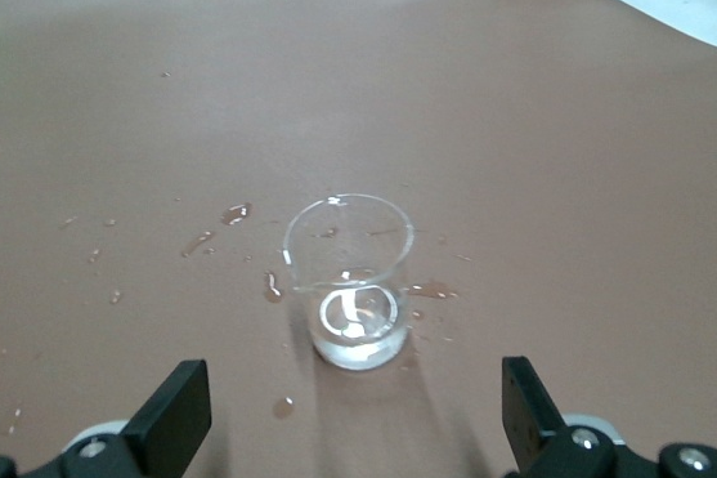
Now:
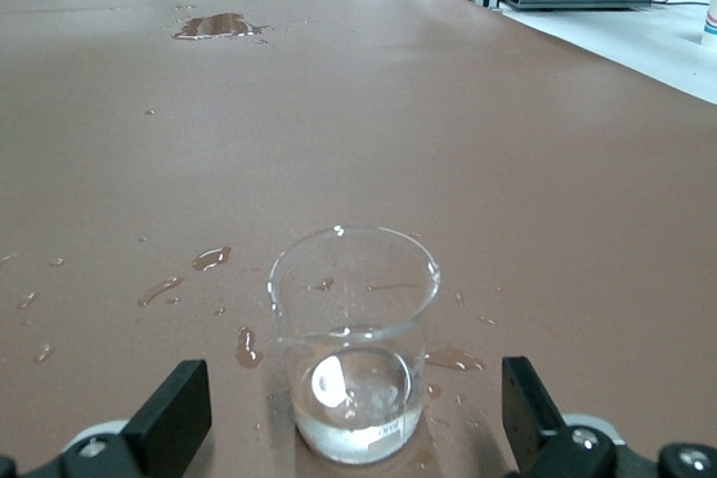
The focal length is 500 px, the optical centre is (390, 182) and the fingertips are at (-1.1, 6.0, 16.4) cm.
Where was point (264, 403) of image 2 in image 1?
[288, 329]
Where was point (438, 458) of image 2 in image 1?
[420, 363]
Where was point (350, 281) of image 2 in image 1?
[351, 229]
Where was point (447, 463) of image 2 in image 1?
[426, 366]
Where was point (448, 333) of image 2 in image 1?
[432, 269]
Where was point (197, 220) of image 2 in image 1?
[221, 180]
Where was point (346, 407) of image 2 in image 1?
[348, 331]
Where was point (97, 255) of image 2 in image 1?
[141, 215]
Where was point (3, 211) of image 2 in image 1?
[56, 179]
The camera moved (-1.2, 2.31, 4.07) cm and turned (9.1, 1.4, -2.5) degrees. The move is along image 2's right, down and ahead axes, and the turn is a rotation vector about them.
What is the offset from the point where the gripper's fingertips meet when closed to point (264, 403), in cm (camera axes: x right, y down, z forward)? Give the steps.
Match in image 1: (288, 329)
Lens distortion: small, but the shift is too small to rely on once the turn is undone
Depth ≈ 17.8 cm
Right of the camera = (x - centre x) · depth / focal length = (264 - 390) · 17.8 / 500 = -4.5 cm
Down from the camera = (y - centre y) · depth / focal length = (403 - 182) · 17.8 / 500 = 7.9 cm
Offset = (right, down, depth) - fingertips = (-4.5, 7.9, 17.8) - (-1.1, 6.0, 16.4) = (-3.4, 1.9, 1.4) cm
Between the fingers? no
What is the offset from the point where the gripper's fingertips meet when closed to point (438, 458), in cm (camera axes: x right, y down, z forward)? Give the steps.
Match in image 1: (420, 363)
Lens distortion: small
Without the rotation = (420, 363) rotated by (-9.1, -1.4, 2.5) degrees = (399, 460)
Shift in x = 399 - 438 = -39 px
Pixels from centre = 399 - 390 = 9 px
Depth = (focal length · move right - pixels from centre · move ahead) / shift = (500 · (-1.2) - 9 · 4.07) / (-39) = (-600 - 36.63) / (-39) = -636.63 / (-39) = 16.3 cm
Right of the camera = (x - centre x) · depth / focal length = (438 - 390) · 16.3 / 500 = 1.6 cm
Down from the camera = (y - centre y) · depth / focal length = (458 - 182) · 16.3 / 500 = 9.0 cm
Offset = (right, down, depth) - fingertips = (1.6, 9.0, 16.3) - (-1.1, 6.0, 16.4) = (2.7, 3.0, -0.1) cm
Between the fingers? no
